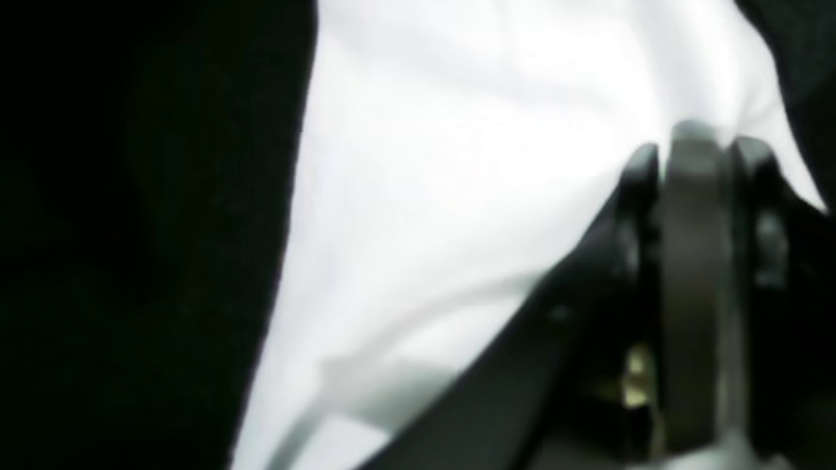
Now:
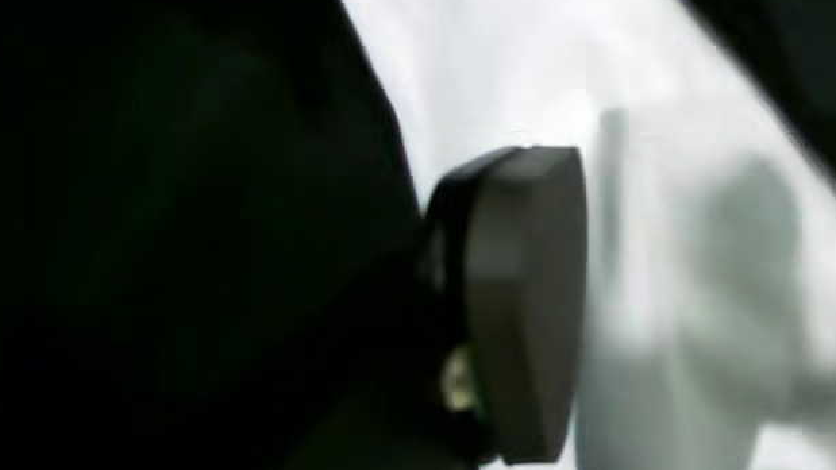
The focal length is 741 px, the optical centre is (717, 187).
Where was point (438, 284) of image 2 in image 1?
on the gripper
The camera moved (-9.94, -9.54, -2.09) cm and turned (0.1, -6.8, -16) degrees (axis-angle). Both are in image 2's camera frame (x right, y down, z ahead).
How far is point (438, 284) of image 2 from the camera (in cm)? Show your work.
Match in image 1: it moves with the camera, so can't triangulate
Estimated depth ≈ 7.6 cm
